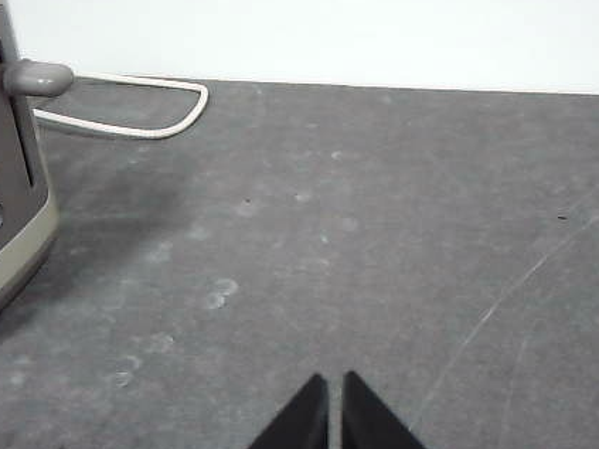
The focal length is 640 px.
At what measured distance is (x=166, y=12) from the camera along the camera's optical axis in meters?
0.695

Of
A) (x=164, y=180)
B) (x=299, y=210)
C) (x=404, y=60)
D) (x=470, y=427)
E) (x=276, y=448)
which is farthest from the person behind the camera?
(x=404, y=60)

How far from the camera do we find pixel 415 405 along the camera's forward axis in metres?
0.295

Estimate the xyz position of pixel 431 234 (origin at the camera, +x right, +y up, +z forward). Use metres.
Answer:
(0.090, -0.007, 0.434)

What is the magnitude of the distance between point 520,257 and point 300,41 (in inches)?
15.21

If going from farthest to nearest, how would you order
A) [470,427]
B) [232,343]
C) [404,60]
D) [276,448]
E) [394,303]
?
[404,60], [394,303], [232,343], [470,427], [276,448]

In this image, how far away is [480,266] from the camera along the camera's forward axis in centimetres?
39.8

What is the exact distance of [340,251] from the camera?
0.417 meters

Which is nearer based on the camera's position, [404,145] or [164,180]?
[164,180]

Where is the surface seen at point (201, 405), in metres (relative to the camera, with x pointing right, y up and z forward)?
(-0.045, -0.084, 0.298)

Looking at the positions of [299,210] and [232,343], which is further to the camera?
[299,210]

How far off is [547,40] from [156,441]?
57.7cm

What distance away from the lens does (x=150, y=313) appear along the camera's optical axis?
36.0 cm

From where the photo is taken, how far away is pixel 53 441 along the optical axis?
0.282 metres

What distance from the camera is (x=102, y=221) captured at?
17.86 inches

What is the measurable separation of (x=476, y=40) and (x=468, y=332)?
42.7 centimetres

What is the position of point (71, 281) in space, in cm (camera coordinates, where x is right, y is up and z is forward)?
(-13.6, -3.4, 38.9)

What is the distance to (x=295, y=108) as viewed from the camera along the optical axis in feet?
2.164

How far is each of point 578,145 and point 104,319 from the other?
1.433 ft

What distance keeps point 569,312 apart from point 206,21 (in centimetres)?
49.9

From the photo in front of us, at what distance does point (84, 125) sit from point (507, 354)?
0.443 meters

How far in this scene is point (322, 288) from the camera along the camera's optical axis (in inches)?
14.93
